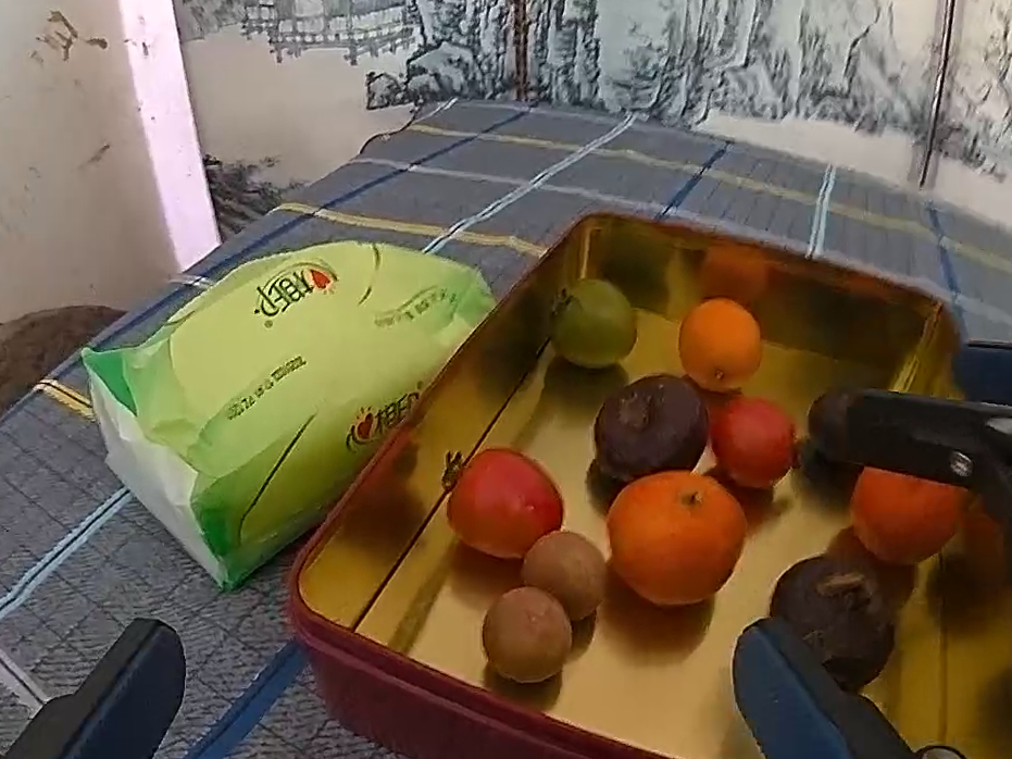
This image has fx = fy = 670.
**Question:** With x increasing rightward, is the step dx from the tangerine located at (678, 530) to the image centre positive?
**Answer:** no

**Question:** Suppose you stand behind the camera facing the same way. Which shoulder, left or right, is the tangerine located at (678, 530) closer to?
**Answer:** right

